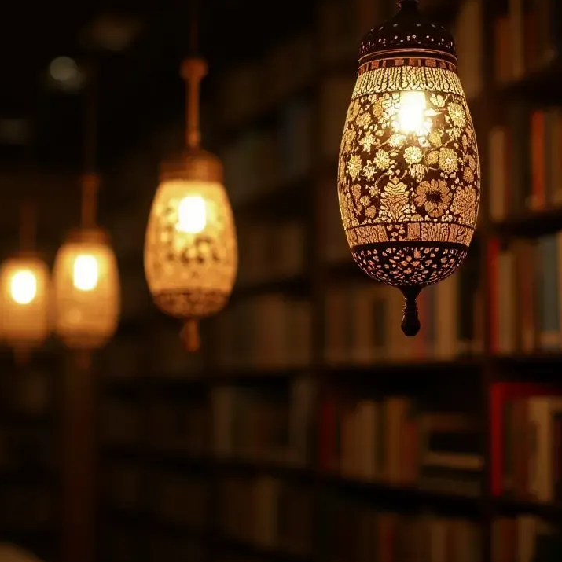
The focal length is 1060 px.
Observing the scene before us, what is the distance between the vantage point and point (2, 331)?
3.87 metres

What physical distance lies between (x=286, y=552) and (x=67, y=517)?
2872mm

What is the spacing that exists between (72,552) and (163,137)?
2.67 metres

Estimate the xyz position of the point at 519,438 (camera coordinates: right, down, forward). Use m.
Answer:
(0.62, 0.41, 2.81)

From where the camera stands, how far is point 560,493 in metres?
2.69

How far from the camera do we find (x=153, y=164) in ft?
19.7

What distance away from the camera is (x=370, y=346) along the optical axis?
3632 mm

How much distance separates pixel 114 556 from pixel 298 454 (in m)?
2.71

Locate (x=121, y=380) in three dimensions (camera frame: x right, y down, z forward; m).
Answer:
(-0.96, 0.59, 6.39)

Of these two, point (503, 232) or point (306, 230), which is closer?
point (503, 232)

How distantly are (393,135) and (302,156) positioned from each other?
265cm

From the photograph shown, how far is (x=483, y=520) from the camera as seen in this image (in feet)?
9.55

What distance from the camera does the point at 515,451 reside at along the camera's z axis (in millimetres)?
2826

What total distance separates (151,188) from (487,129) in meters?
3.29

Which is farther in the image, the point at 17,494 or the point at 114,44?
the point at 17,494

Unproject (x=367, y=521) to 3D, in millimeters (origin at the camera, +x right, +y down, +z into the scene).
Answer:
(288, 801, 3577)

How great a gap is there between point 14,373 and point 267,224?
2.75 meters

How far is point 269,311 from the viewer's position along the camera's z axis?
443cm

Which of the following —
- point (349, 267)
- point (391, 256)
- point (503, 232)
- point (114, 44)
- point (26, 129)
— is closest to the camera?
point (391, 256)

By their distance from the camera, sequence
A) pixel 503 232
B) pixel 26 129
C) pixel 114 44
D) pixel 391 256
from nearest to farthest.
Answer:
pixel 391 256 < pixel 503 232 < pixel 114 44 < pixel 26 129

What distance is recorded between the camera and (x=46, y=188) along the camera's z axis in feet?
22.8

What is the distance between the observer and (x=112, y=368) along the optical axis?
6.66 m

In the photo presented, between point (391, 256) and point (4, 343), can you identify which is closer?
point (391, 256)
